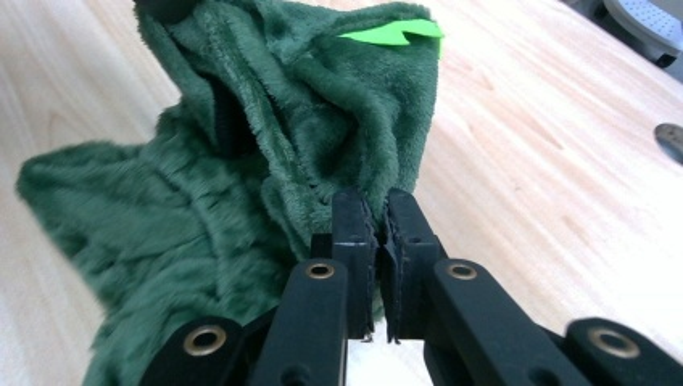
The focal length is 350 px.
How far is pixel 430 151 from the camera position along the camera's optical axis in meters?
0.24

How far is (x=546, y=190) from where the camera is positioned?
0.24m

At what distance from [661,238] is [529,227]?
0.10 m

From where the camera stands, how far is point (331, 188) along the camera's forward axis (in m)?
0.13

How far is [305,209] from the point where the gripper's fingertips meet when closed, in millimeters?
25

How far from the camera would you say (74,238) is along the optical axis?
162 millimetres

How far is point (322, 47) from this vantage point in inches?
5.16

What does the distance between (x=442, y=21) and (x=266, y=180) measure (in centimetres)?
25.8

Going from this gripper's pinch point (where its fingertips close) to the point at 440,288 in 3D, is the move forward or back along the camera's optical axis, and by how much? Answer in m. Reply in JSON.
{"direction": "back", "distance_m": 0.046}

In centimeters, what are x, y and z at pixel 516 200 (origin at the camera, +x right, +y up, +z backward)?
(11.8, -0.5, -23.6)

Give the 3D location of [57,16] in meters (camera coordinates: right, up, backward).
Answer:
(-0.206, 0.128, -0.252)

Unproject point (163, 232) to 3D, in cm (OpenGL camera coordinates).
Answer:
(-8.4, -1.9, -16.5)

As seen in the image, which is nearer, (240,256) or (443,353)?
(443,353)

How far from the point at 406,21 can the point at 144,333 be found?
0.488 feet

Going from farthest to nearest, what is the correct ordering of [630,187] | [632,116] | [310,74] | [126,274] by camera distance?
1. [632,116]
2. [630,187]
3. [126,274]
4. [310,74]

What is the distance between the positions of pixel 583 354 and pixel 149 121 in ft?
0.79

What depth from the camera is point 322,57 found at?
13.1 cm

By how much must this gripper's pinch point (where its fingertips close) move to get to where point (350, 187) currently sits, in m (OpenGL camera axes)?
(-0.006, 0.008, -0.004)

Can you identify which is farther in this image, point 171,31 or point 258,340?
point 171,31

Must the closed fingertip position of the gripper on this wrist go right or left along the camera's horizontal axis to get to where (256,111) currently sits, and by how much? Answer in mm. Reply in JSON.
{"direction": "left", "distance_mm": 40}

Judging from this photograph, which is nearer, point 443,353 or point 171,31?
point 443,353

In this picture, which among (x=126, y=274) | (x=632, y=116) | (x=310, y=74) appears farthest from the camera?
(x=632, y=116)

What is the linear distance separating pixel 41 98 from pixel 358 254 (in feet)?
0.81

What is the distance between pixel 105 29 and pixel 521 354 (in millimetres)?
318

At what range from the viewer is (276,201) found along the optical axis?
150mm

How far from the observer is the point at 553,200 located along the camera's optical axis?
24.1 cm

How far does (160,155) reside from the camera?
175 millimetres
